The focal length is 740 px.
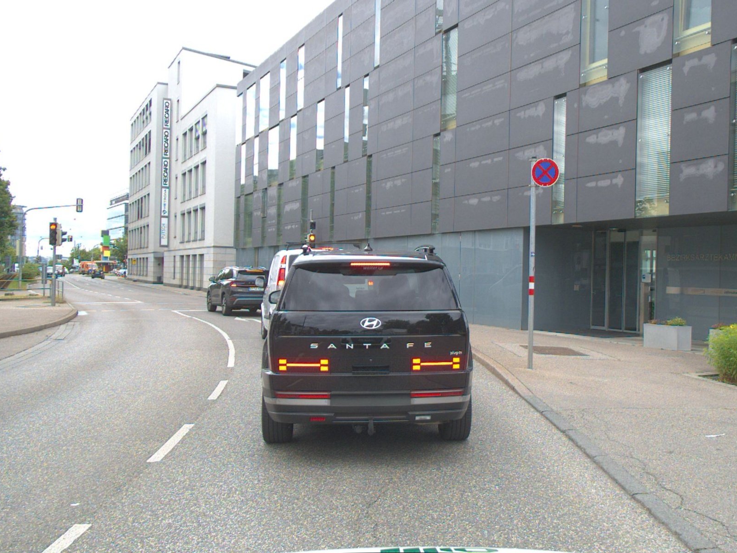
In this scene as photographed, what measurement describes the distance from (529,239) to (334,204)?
47.7 feet

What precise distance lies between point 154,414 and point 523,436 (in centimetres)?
405

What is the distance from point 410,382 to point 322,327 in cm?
81

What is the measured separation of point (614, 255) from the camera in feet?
71.8

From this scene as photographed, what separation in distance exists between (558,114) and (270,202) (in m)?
25.5

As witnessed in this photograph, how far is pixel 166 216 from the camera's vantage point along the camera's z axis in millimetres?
72499

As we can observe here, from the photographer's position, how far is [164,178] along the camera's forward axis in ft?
238

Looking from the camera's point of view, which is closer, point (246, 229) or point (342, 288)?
point (342, 288)

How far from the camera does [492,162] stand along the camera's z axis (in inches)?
864

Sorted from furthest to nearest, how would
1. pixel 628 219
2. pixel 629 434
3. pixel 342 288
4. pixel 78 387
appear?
pixel 628 219 → pixel 78 387 → pixel 342 288 → pixel 629 434

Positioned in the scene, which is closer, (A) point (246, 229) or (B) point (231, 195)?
(A) point (246, 229)

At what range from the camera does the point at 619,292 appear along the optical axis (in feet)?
72.8

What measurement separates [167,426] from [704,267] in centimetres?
1520

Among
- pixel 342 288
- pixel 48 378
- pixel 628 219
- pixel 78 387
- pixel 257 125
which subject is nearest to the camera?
pixel 342 288

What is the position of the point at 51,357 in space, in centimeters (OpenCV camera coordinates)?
(-601, 146, 1438)

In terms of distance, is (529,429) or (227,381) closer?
(529,429)

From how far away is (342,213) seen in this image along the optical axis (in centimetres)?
3275

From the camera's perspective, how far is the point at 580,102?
18.4 m

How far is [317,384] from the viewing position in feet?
19.7

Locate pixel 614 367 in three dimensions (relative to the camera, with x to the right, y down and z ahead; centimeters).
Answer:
(390, 138, 1165)

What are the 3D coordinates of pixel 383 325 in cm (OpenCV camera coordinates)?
(11, 37, 585)

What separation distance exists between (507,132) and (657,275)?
5670 mm

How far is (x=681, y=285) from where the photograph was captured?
752 inches
